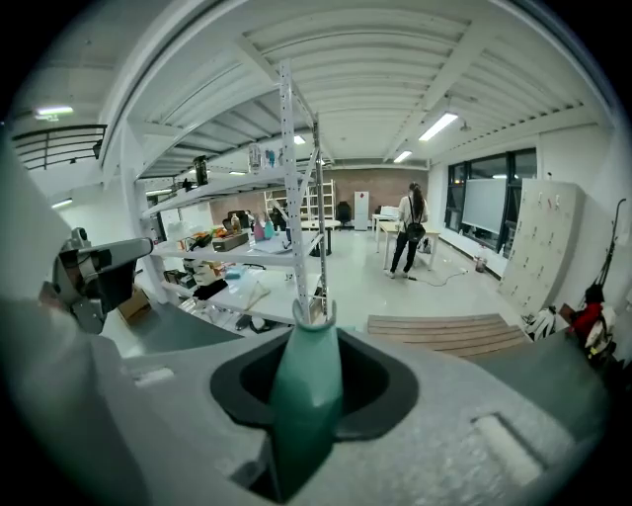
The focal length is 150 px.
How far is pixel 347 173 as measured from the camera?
504.6 centimetres

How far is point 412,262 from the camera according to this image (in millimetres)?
2337

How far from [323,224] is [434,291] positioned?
203.8cm

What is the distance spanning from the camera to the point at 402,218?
210.5 cm

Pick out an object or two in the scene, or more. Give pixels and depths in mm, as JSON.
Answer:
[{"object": "person", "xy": [410, 238], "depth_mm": 2004}]

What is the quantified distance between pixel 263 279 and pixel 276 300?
38.1 cm

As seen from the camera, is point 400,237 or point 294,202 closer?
point 294,202

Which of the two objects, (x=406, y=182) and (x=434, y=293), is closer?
(x=434, y=293)

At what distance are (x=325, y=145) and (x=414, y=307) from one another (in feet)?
13.679

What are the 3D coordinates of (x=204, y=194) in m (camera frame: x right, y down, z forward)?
(-0.633, -0.332, 0.692)

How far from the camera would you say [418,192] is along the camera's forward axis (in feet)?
6.008

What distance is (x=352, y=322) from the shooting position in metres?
1.565

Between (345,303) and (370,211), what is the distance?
4423 mm

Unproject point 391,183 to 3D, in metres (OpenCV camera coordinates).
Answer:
(2.746, -2.579, 4.881)

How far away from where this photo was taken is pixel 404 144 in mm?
3200

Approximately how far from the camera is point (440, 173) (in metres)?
3.853

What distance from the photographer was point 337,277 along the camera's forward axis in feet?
8.257

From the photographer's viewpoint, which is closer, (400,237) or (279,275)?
(279,275)
